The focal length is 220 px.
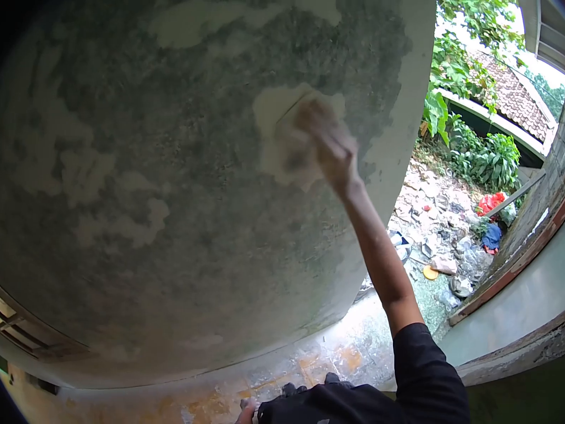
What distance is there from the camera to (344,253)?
2.237 feet

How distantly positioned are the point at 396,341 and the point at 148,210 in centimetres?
46.0

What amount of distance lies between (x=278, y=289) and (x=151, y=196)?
491 mm

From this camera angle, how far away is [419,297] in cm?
145.2

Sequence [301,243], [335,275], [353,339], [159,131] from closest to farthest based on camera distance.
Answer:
[159,131] < [301,243] < [335,275] < [353,339]

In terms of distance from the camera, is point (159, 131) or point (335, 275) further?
point (335, 275)

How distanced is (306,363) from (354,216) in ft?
4.285

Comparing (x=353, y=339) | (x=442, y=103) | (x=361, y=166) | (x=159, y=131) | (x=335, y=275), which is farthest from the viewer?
(x=442, y=103)

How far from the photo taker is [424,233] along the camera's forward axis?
1.926 m

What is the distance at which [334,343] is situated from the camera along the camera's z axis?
1.281 metres

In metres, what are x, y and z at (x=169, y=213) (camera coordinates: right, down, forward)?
(-0.190, 0.000, 0.333)

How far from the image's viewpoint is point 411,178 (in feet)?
8.585

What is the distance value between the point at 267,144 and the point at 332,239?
14.25 inches

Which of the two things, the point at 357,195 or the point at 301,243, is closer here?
the point at 357,195

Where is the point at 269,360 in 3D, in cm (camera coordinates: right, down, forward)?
(-10.5, 99.9, 122.6)

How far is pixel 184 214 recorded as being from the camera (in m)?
0.348

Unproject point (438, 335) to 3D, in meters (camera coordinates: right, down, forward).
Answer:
(1.180, 0.934, 1.140)

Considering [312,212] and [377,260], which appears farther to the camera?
[312,212]

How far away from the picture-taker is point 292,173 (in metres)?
0.389

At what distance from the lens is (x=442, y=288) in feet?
4.720

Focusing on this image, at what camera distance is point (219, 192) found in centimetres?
35.4

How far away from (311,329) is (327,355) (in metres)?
0.252

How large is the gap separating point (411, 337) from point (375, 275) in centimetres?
14.1
